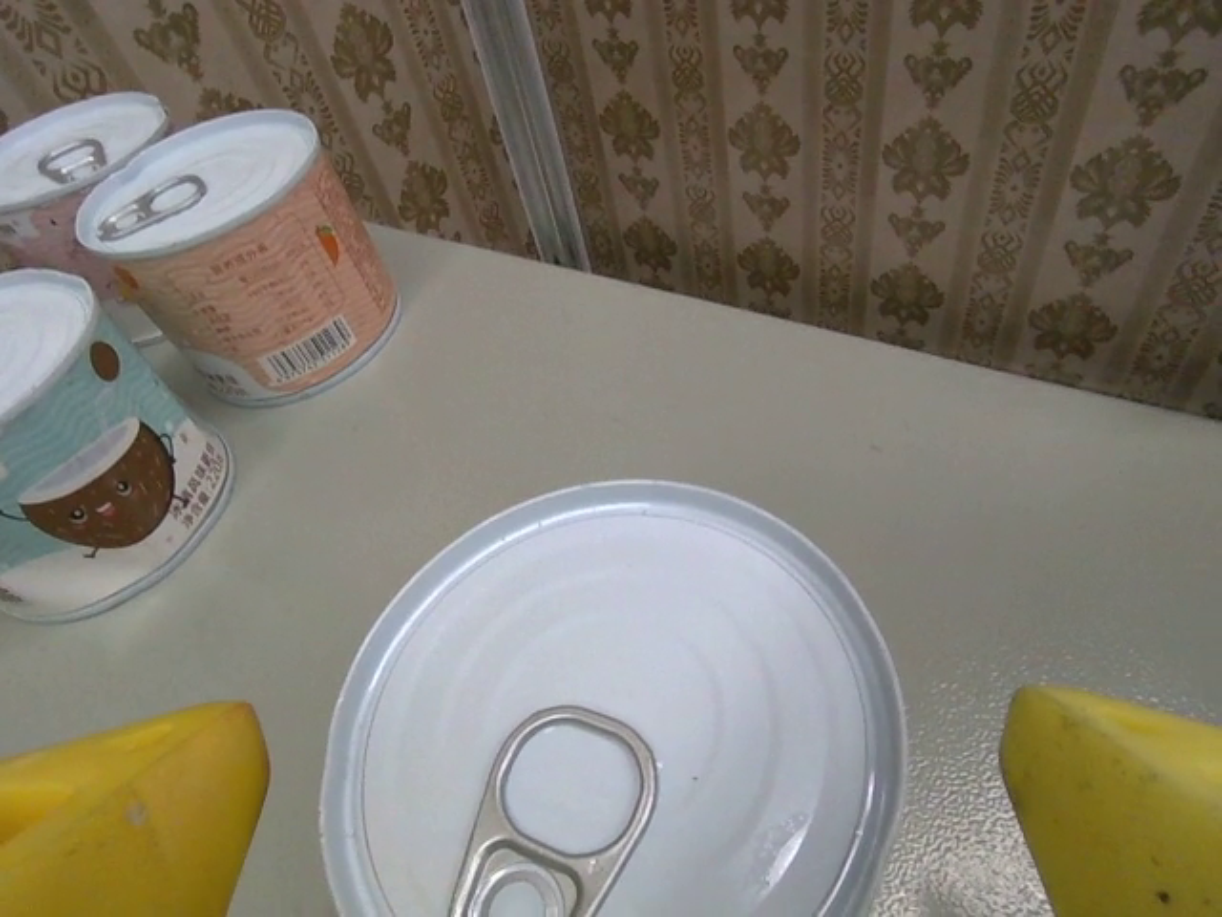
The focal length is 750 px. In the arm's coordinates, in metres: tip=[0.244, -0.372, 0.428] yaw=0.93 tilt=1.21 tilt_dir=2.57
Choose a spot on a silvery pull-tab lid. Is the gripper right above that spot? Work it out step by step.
Silvery pull-tab lid: pixel (569, 883)
Going straight down, the gripper lands at: (688, 864)
Gap right in the picture ≈ -0.022 m
Gap up in the picture ≈ -0.002 m
Picture right, in the arm's axes = (cos(yaw), sin(yaw)) = (cos(0.93), sin(0.93)) = (0.598, 0.802)
Picture up, in the arm's axes = (-sin(yaw), cos(yaw)) = (-0.802, 0.598)
Move = gap right × picture right + gap up × picture up = -0.022 × (0.598, 0.802) + (-0.002) × (-0.802, 0.598) = (-0.012, -0.019) m
Goal = tip + move = (0.244, -0.372) + (-0.012, -0.019) = (0.232, -0.391) m
Length of the move = √((-0.012)² + (-0.019)²) = 0.022 m
Lined up (within 0.02 m)? 0.022 ≥ 0.02, so no
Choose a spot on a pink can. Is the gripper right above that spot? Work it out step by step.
Pink can: pixel (52, 157)
Going straight down, the gripper lands at: (688, 864)
Gap right in the picture ≈ -0.198 m
Gap up in the picture ≈ 0.213 m
Picture right, in the arm's axes = (cos(yaw), sin(yaw)) = (cos(0.93), sin(0.93)) = (0.598, 0.802)
Picture up, in the arm's axes = (-sin(yaw), cos(yaw)) = (-0.802, 0.598)
Move = gap right × picture right + gap up × picture up = -0.198 × (0.598, 0.802) + 0.213 × (-0.802, 0.598) = (-0.289, -0.031) m
Goal = tip + move = (0.244, -0.372) + (-0.289, -0.031) = (-0.045, -0.403) m
Length of the move = √((-0.289)² + (-0.031)²) = 0.291 m
Lined up (within 0.02 m)? 0.291 ≥ 0.02, so no
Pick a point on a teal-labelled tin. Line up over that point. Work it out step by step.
Teal-labelled tin: pixel (117, 482)
Going straight down, the gripper lands at: (688, 864)
Gap right in the picture ≈ -0.136 m
Gap up in the picture ≈ 0.085 m
Picture right, in the arm's axes = (cos(yaw), sin(yaw)) = (cos(0.93), sin(0.93)) = (0.598, 0.802)
Picture up, in the arm's axes = (-sin(yaw), cos(yaw)) = (-0.802, 0.598)
Move = gap right × picture right + gap up × picture up = -0.136 × (0.598, 0.802) + 0.085 × (-0.802, 0.598) = (-0.149, -0.058) m
Goal = tip + move = (0.244, -0.372) + (-0.149, -0.058) = (0.095, -0.430) m
Length of the move = √((-0.149)² + (-0.058)²) = 0.160 m
Lined up to begin with (within 0.02 m)? 0.160 ≥ 0.02, so no
